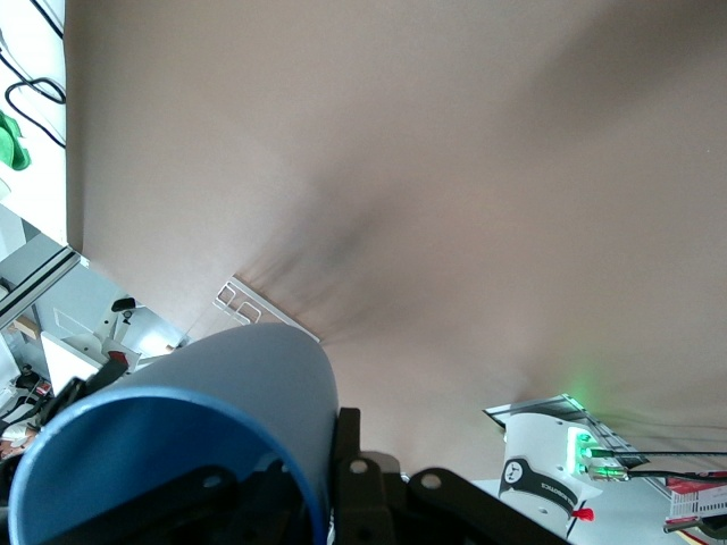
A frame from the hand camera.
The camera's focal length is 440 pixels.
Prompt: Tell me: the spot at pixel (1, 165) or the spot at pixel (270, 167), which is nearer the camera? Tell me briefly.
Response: That would be the spot at pixel (270, 167).

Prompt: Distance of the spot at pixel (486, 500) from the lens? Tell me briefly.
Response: Roughly 0.103 m from the viewpoint.

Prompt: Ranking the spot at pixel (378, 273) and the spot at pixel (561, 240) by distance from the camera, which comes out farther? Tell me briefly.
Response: The spot at pixel (378, 273) is more distant.

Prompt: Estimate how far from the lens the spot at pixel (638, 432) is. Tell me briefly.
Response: I'd say 0.742 m.

